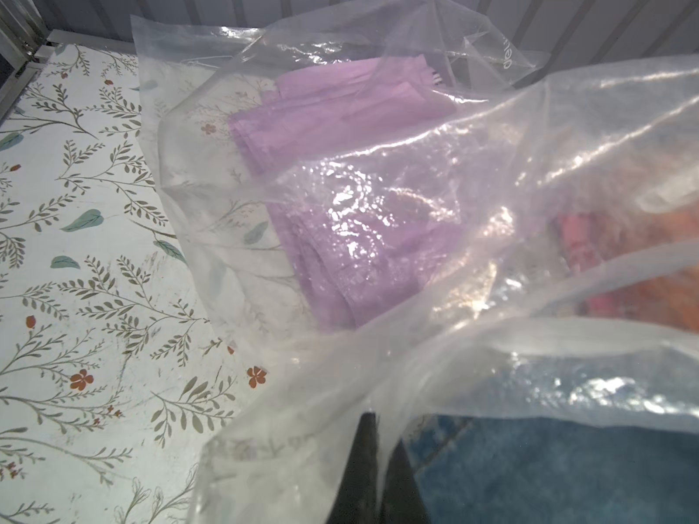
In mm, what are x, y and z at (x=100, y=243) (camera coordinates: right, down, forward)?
(-222, -15, 285)

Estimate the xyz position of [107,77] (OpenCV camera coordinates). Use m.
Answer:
(-0.272, -0.196, 0.357)

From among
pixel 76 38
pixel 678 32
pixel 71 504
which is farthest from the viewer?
pixel 76 38

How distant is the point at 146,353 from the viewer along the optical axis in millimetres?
253

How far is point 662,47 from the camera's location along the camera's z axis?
32.7 centimetres

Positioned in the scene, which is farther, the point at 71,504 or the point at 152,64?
the point at 152,64

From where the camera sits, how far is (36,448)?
226mm

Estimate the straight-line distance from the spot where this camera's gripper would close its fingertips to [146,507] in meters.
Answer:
0.221

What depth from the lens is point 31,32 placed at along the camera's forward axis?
0.395 metres

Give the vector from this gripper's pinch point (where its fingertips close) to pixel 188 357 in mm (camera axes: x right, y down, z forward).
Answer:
(-139, 23, 159)

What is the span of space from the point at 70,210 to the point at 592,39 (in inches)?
23.38

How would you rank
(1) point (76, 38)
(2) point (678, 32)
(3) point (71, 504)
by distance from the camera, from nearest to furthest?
1. (3) point (71, 504)
2. (2) point (678, 32)
3. (1) point (76, 38)

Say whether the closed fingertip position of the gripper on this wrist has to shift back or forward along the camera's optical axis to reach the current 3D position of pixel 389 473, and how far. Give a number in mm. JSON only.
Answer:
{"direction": "back", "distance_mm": 26}

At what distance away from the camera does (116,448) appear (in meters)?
0.228

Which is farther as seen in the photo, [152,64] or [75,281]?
[152,64]

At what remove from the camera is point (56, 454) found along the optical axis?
226mm

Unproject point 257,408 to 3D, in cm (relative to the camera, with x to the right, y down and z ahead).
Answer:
(-6.8, 10.3, 22.7)

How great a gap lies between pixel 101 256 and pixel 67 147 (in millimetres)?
126

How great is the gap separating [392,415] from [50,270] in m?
0.326

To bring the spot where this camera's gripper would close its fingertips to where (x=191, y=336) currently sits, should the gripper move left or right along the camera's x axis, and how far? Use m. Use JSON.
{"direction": "left", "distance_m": 0.140}

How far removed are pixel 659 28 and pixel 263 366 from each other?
55.6 cm

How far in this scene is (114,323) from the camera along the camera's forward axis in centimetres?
26.0

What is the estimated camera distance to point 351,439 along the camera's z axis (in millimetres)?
140

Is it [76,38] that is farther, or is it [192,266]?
[76,38]

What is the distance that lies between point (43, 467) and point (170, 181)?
0.749ft

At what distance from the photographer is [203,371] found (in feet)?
0.821

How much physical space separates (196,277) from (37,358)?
120mm
